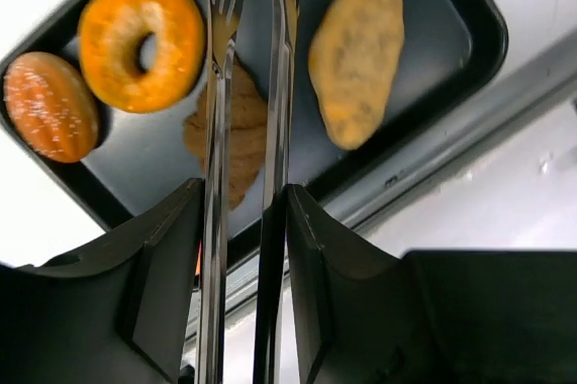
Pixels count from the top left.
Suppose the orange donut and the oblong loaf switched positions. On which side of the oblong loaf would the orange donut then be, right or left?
right
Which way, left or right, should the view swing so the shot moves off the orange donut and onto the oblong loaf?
right
